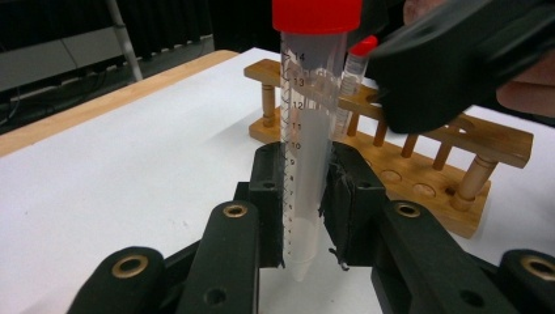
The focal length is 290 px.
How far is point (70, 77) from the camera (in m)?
1.832
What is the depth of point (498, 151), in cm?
18.2
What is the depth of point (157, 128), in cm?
35.7
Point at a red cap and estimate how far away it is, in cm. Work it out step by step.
Location: (301, 16)
Opposite edges: (272, 17), (360, 17)
Apparent size = 360 - 272 = 88 px
Actual size: about 1.8 cm
Depth = focal length * actual size / apparent size = 290 * 1.8 / 88 = 5.9 cm
